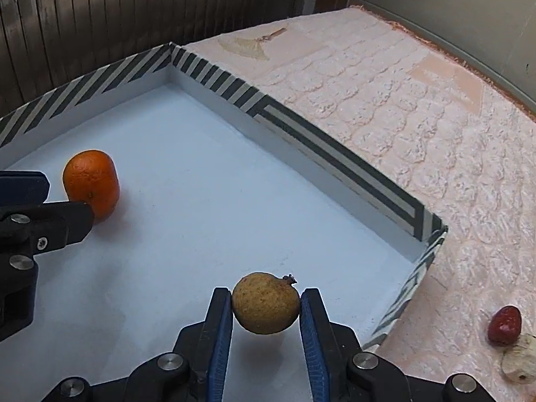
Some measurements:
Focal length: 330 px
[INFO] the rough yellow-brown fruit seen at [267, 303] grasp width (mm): 24
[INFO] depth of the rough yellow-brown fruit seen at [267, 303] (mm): 110
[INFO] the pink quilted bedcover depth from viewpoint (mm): 229
